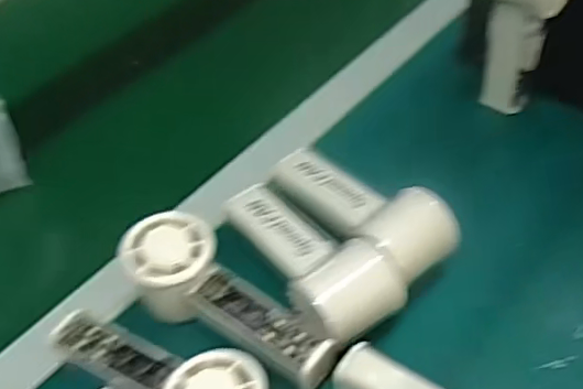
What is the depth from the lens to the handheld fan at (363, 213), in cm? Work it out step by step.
Edge pixels: (293, 152), (446, 258)
Actual size across the line of sight ≈ 13.9 cm
Size in the image = √((446 - 293)² + (258 - 152)²) = 186 px
Focal length ≈ 640 px
Distance = focal length · actual size / size in the image = 640 · 13.9 / 186 = 47.8 cm
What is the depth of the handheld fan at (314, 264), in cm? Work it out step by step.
Edge pixels: (252, 185), (364, 334)
Actual size across the line of sight ≈ 13.2 cm
Size in the image = √((364 - 252)² + (334 - 185)²) = 186 px
Distance = focal length · actual size / size in the image = 640 · 13.2 / 186 = 45.4 cm
